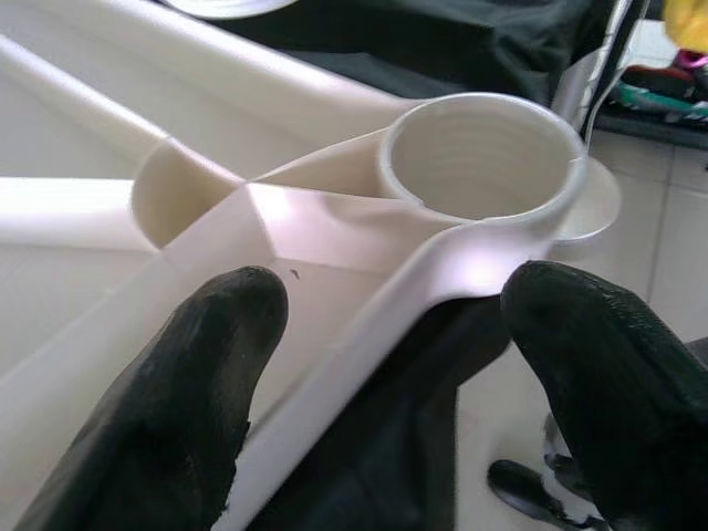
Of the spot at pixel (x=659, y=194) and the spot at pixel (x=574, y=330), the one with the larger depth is the spot at pixel (x=659, y=194).
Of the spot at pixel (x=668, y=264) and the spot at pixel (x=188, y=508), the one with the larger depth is the spot at pixel (x=668, y=264).
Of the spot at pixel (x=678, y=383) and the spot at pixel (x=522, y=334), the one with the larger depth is the spot at pixel (x=522, y=334).
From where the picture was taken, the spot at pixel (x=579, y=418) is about 8 cm away.
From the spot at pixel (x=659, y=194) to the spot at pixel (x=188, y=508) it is 110 cm.
